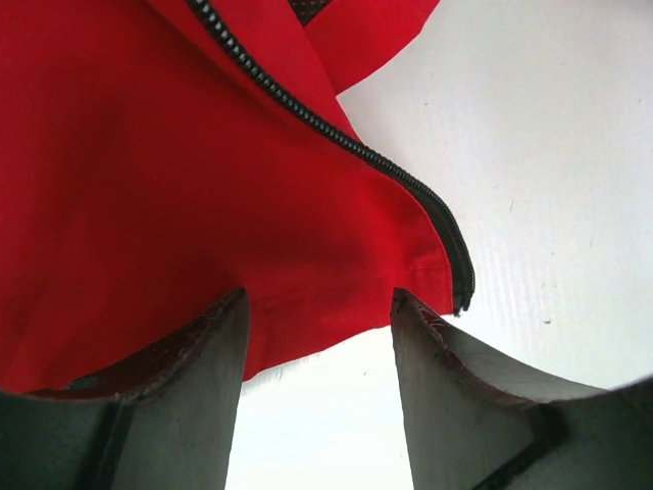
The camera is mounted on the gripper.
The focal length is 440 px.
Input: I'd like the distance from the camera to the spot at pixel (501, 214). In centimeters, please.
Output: ~19.5cm
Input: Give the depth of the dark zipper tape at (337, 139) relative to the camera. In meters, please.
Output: ~0.145m
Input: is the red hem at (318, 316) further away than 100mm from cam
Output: Yes
